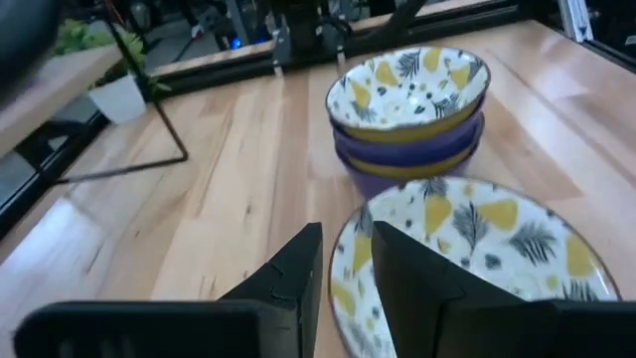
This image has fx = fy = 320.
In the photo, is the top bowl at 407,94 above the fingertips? yes
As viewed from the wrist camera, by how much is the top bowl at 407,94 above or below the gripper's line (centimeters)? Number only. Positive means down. -3.0
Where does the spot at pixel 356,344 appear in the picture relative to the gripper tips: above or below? below
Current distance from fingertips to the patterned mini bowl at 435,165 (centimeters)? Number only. 14.0
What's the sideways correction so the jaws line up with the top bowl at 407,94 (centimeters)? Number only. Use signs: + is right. 6.9
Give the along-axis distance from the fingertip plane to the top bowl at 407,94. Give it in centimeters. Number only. 20.7
